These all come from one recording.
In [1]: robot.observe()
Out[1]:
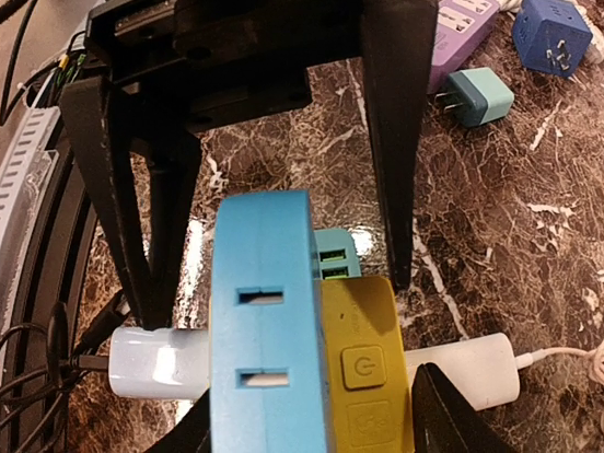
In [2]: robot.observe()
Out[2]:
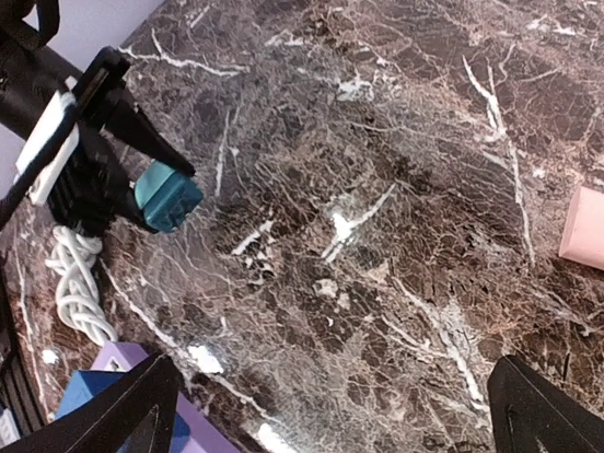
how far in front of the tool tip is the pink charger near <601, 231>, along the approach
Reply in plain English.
Depth-wise, along the approach, the pink charger near <601, 231> lies in front of the fingers by 0.086 m.
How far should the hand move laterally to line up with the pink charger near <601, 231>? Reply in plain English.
The sideways correction needed to align the end effector with the pink charger near <601, 231> is 0.151 m to the right.
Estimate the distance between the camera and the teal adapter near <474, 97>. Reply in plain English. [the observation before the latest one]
From where the picture was taken, the teal adapter near <474, 97> is about 0.255 m away.
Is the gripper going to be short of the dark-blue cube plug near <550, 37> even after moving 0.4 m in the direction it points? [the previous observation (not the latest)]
nope
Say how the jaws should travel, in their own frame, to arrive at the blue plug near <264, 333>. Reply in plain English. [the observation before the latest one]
The end effector reaches the blue plug near <264, 333> with its fingertips after moving 0.012 m to the left, 0.040 m up and 0.019 m back.
